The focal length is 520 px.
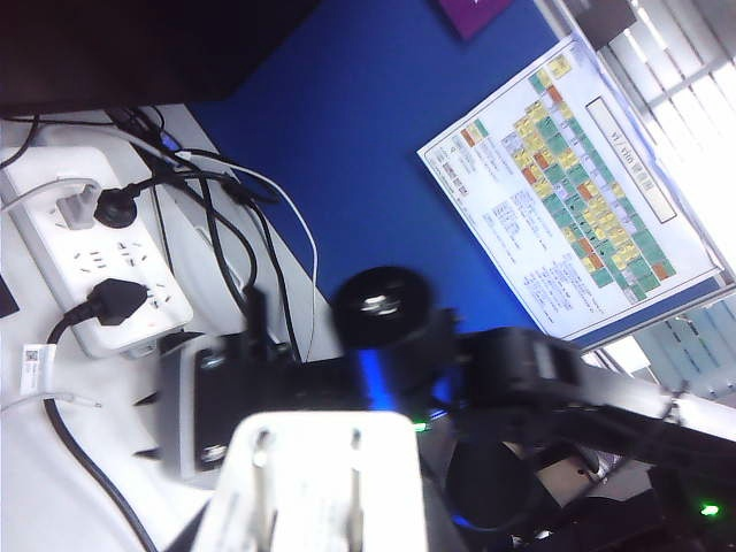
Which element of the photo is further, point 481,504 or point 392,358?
point 481,504

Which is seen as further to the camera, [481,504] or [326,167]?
[481,504]

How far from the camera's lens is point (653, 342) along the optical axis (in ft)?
5.92

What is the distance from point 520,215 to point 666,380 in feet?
5.02

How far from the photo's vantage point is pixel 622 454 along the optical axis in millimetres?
350

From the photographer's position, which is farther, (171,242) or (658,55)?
(658,55)

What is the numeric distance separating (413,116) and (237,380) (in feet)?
1.46

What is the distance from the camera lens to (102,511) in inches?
14.63

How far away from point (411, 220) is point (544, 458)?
120.8 cm

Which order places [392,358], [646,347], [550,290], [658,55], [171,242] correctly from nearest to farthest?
[392,358], [171,242], [550,290], [658,55], [646,347]

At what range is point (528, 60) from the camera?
22.18 inches

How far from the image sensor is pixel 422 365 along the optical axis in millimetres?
282

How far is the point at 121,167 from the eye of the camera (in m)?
0.53

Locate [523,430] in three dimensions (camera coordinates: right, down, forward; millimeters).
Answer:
(89, 94, 320)

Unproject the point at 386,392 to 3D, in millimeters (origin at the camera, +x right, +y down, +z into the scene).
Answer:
(5, 65, 296)

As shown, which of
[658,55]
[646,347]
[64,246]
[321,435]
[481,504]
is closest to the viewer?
[321,435]

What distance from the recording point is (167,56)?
35.3 cm

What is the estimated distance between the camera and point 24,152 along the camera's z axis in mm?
437

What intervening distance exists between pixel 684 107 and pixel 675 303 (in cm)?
130.5

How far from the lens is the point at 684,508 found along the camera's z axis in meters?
0.43

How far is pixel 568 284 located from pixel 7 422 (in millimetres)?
554

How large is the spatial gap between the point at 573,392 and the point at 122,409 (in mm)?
337

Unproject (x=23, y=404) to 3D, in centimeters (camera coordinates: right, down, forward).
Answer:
(-24.8, 8.9, 36.6)
